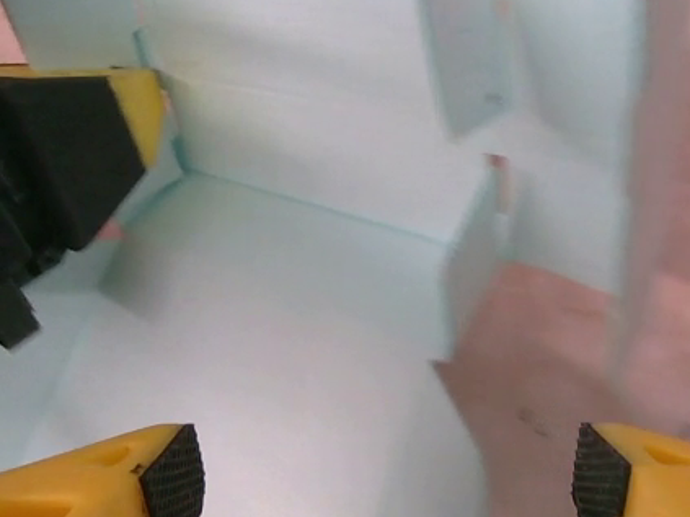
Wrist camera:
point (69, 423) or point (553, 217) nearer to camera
point (553, 217)

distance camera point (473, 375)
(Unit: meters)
around 0.239 metres

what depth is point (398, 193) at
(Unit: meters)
around 0.208 metres

